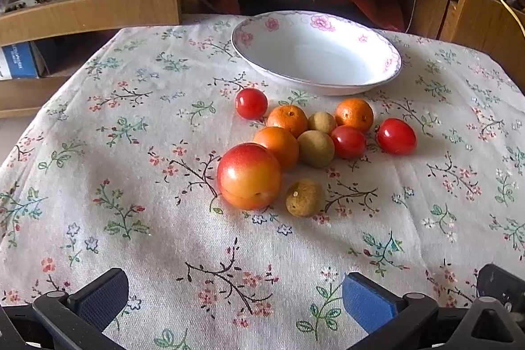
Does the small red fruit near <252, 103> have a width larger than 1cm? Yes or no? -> yes
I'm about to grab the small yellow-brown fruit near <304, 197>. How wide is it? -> 2.5cm
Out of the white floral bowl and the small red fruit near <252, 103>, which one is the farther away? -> the white floral bowl
